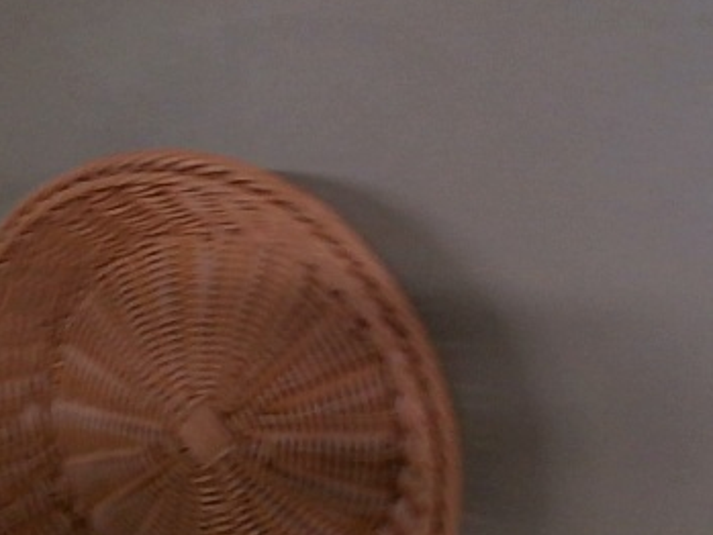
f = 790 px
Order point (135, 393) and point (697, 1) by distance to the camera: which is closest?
Point (697, 1).
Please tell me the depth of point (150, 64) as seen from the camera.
43 cm.
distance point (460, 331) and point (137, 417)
19 cm.
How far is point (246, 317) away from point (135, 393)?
8 cm.
